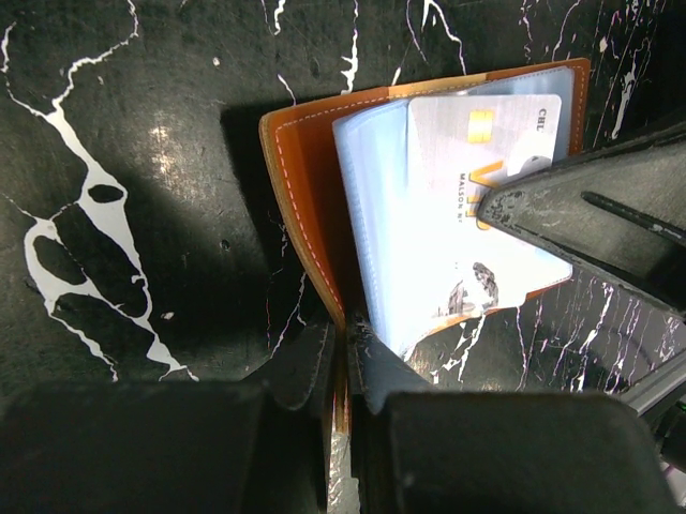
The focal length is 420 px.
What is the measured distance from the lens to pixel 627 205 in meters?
0.145

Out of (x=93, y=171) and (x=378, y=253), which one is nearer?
(x=93, y=171)

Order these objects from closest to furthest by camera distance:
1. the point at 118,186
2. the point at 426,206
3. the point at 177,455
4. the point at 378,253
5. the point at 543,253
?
1. the point at 177,455
2. the point at 118,186
3. the point at 378,253
4. the point at 426,206
5. the point at 543,253

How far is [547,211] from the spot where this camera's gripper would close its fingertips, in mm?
86

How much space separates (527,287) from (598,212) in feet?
0.143

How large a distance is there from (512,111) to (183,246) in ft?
0.398

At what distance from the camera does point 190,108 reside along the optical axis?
0.107 m

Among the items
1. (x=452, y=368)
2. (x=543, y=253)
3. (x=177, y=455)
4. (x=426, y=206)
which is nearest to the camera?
(x=177, y=455)

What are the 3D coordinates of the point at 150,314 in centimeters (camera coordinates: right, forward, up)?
(-5.4, 11.7, -1.5)

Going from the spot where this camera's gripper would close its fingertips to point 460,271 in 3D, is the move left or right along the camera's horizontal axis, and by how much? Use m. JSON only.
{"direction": "right", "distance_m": 0.048}

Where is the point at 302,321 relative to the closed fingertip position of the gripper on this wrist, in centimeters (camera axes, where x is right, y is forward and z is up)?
(-1.0, -2.5, 0.1)

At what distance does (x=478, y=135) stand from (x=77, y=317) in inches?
5.43

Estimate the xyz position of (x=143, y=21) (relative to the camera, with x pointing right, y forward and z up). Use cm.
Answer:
(-4.7, 9.6, 5.6)

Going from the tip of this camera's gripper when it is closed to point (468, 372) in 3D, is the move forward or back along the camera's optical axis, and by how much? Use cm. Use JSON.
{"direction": "forward", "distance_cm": 6.9}

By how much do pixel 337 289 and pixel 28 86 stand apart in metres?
0.090

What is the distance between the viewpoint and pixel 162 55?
3.96 inches

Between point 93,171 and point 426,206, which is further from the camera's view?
point 426,206

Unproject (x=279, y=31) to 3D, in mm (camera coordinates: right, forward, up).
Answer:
(-18, 114, 63)

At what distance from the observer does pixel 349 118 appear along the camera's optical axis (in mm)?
109

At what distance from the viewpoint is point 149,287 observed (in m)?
0.115

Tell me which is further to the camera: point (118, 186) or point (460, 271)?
point (460, 271)

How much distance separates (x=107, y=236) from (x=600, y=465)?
0.363ft

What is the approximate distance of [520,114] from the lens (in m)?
0.150

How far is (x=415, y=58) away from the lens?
0.142 meters

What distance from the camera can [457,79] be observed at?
6.04 inches

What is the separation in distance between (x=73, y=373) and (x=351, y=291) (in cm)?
8.0

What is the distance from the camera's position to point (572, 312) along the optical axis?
264 millimetres
